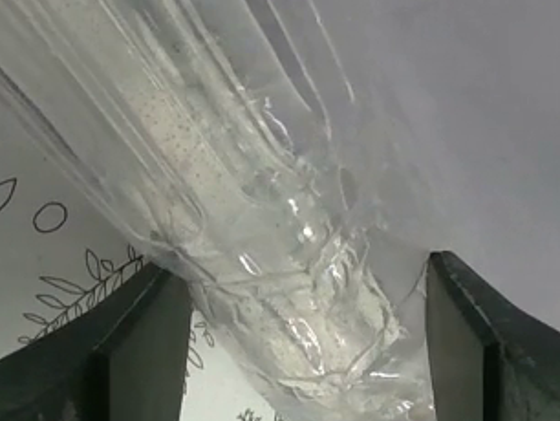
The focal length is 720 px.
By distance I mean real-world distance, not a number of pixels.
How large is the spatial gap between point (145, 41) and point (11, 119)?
0.090ft

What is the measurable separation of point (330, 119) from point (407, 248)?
0.042 meters

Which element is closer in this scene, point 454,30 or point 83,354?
point 83,354

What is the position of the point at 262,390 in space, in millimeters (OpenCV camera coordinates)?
(-4, 44, 179)

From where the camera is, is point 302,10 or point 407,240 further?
point 407,240

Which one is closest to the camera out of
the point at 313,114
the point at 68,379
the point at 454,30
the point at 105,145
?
the point at 68,379

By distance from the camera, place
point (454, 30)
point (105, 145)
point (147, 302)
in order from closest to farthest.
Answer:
point (147, 302) → point (105, 145) → point (454, 30)

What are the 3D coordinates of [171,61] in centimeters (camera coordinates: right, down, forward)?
(-2.0, -2.8, 13.4)

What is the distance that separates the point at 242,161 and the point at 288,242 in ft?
0.070

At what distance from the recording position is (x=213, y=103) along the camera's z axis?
14.1cm

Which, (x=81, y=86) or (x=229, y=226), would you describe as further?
(x=229, y=226)

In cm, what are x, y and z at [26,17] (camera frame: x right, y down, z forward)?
(-4.2, -3.2, 12.0)

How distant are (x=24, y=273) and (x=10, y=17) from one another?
48 millimetres

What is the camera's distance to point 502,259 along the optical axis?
221 mm

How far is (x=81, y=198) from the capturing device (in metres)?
0.140

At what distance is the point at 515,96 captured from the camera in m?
0.197

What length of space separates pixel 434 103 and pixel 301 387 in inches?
3.13

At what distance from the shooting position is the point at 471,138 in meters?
0.196

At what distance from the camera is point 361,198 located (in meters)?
0.173

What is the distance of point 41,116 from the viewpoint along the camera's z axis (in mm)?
129

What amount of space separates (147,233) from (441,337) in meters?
0.061

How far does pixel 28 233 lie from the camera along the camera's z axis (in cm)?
13.6

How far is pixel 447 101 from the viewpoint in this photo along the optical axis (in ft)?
0.614
